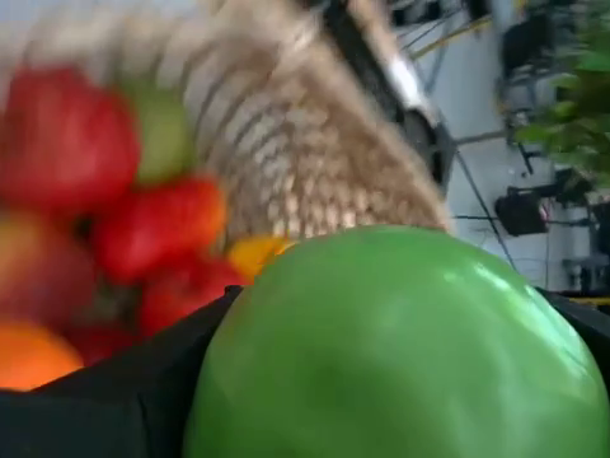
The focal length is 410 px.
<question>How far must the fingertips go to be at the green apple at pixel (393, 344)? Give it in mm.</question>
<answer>38 mm.</answer>
